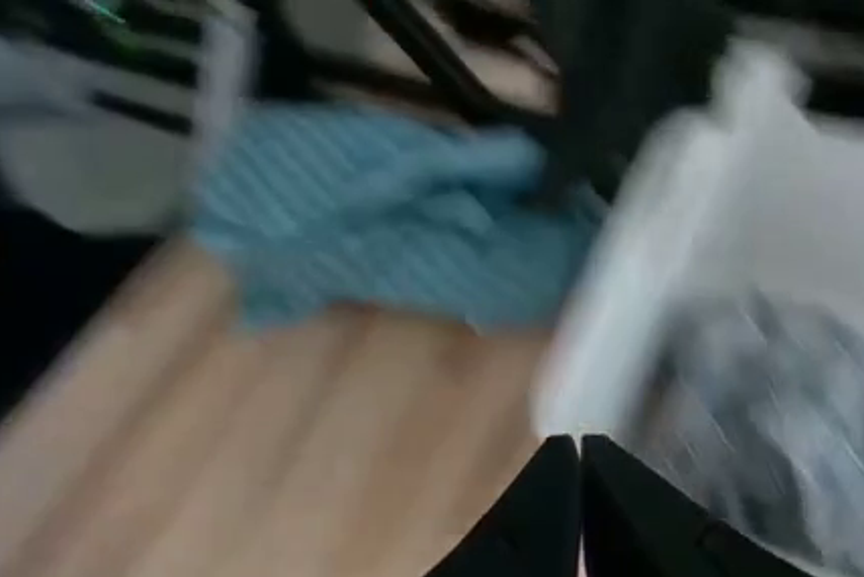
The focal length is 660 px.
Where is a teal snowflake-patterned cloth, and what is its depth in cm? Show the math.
Location: (361, 205)
Opposite edges: (193, 214), (600, 221)
Span in pixels = sqrt((600 - 193)^2 + (221 - 214)^2) = 407 px
Actual span: about 25.6 cm
Depth = focal length * actual span / span in pixels = 660 * 25.6 / 407 = 41.5 cm
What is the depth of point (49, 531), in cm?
39.2
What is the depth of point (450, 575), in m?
0.06
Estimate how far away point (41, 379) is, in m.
0.44
